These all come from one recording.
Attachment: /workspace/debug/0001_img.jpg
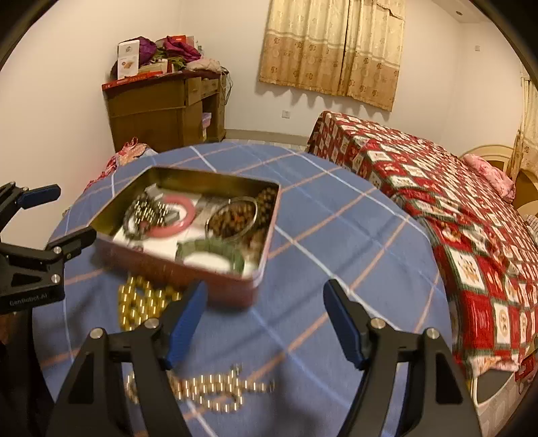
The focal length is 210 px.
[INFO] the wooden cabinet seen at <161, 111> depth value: 96 cm
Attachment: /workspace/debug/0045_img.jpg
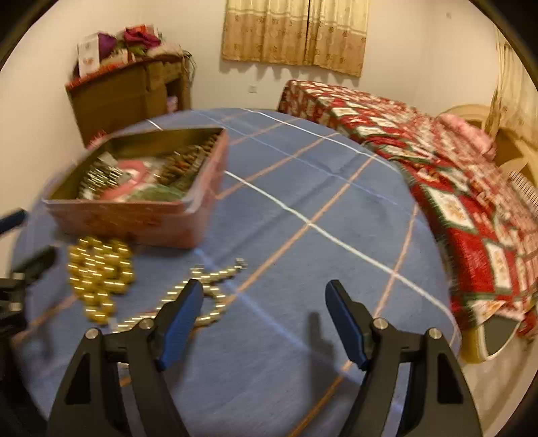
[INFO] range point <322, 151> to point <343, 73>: 231 cm
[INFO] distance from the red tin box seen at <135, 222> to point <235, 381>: 13 cm
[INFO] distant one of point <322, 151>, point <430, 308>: Point <322, 151>
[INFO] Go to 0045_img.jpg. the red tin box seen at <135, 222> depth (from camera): 14 cm
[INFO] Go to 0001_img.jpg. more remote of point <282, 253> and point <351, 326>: Point <282, 253>
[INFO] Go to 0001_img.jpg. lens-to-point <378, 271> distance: 21 cm
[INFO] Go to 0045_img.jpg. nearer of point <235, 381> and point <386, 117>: Point <235, 381>
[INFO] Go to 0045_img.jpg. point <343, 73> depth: 170 cm
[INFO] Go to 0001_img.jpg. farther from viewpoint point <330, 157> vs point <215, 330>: Point <330, 157>
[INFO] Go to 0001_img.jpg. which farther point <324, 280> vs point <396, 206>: Point <396, 206>
